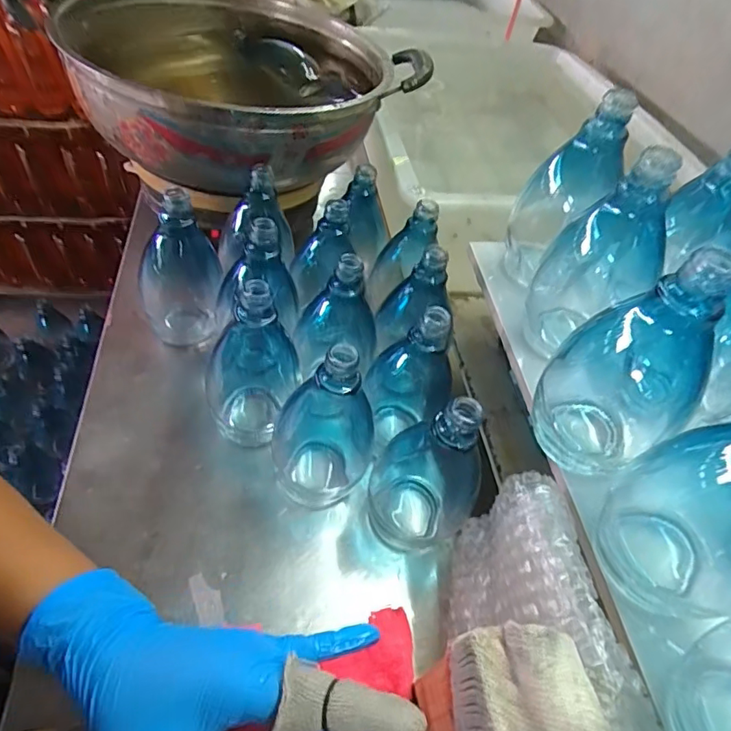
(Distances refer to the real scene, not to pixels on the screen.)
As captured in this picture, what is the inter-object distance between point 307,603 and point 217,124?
1.301ft

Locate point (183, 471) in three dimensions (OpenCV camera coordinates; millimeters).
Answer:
(-144, 84, 400)

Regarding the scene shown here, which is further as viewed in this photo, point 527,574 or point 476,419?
point 476,419

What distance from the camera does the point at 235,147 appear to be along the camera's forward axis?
0.456 metres

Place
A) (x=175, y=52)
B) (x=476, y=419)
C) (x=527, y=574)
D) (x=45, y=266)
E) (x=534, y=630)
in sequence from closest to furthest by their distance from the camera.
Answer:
(x=534, y=630), (x=527, y=574), (x=476, y=419), (x=175, y=52), (x=45, y=266)

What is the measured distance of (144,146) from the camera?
46.3cm

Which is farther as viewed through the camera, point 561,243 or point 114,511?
point 114,511

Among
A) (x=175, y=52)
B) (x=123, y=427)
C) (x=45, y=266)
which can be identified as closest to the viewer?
(x=123, y=427)

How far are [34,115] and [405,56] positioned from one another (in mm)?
810

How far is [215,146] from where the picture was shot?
1.504ft

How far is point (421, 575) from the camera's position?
392mm

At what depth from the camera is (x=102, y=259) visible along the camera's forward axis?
1.210 metres

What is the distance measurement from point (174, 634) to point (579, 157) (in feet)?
1.282

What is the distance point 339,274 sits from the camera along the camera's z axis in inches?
15.16

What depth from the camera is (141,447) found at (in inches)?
16.32

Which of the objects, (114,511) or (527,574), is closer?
(527,574)

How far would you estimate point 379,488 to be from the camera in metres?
0.418

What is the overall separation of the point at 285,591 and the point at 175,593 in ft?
0.241

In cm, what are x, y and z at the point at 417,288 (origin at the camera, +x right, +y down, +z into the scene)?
(4.4, -6.5, 43.2)

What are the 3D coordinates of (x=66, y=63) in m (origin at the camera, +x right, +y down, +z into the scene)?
(-0.270, -0.273, 0.444)

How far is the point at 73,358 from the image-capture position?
41.06 inches

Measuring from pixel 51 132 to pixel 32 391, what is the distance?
0.529m

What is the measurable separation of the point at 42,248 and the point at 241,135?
3.256ft
